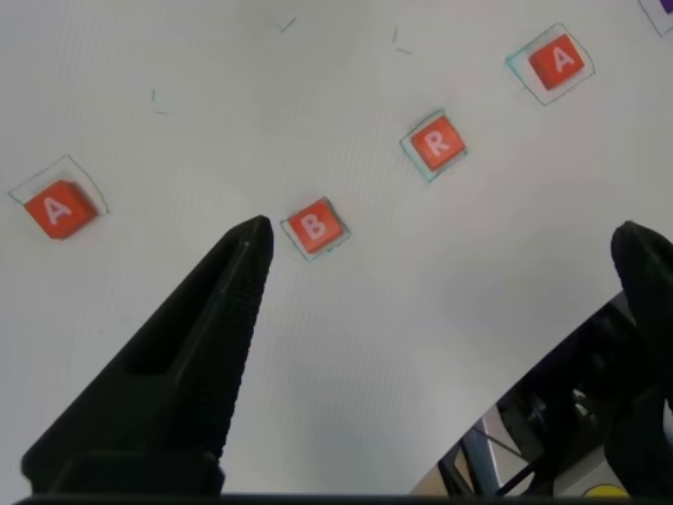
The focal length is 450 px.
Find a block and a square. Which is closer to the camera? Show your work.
Block: at (62, 209), depth ≈ 30.8 cm
Square: at (554, 56), depth ≈ 34.3 cm
Compare the depths: 30.8 < 34.3
Answer: block
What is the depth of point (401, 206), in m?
0.348
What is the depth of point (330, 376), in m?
0.345
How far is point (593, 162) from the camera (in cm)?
36.4
